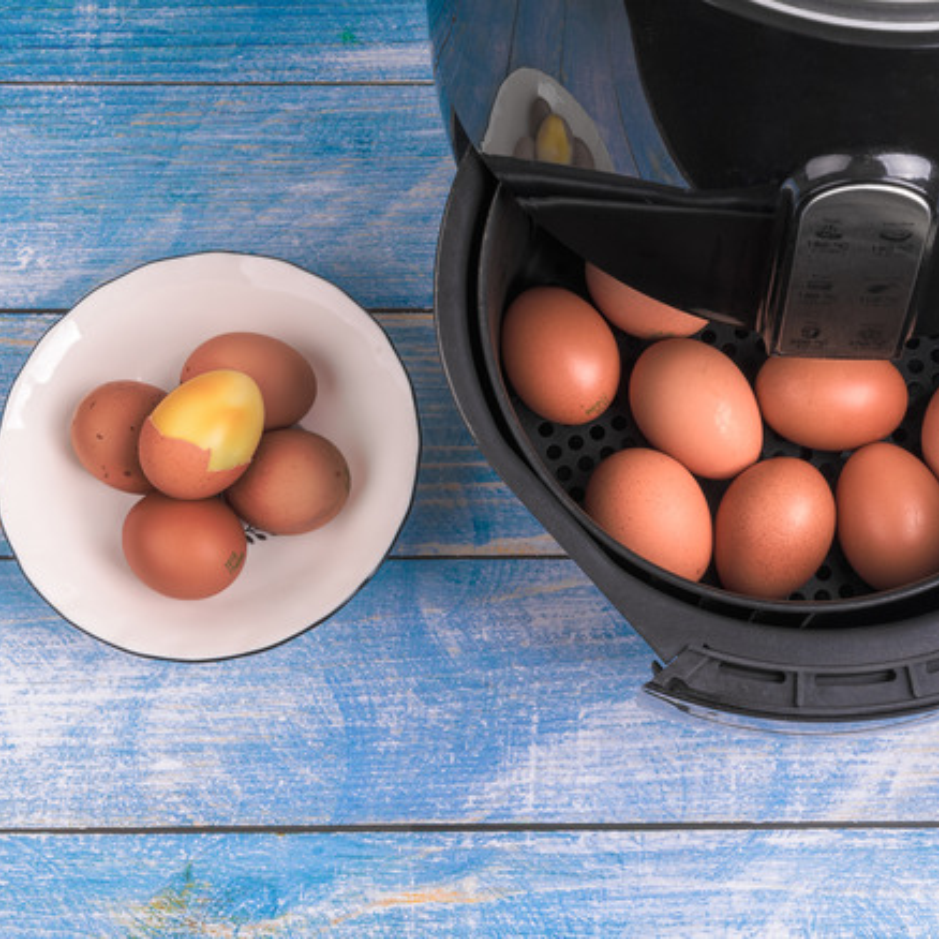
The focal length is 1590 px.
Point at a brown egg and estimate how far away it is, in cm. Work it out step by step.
Position in the image: (830, 399)
Edge pixels: (757, 395), (905, 404)
Span in pixels = √((905 − 757)² + (404 − 395)²) = 148 px
True span ≈ 5.5 cm
Distance from the camera = focal length × true span ÷ span in pixels = 1590 × 5.5 ÷ 148 = 59.1 cm
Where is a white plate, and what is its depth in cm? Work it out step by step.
Position in the image: (155, 352)
Edge pixels: (18, 554), (395, 352)
Span in pixels = √((395 − 18)² + (554 − 352)²) = 428 px
True span ≈ 17.3 cm
Distance from the camera = focal length × true span ÷ span in pixels = 1590 × 17.3 ÷ 428 = 64.3 cm
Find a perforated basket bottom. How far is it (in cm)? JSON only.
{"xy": [749, 356], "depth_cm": 62.2}
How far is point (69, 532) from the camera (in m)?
0.639
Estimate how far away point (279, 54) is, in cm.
71.6
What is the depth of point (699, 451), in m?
0.592
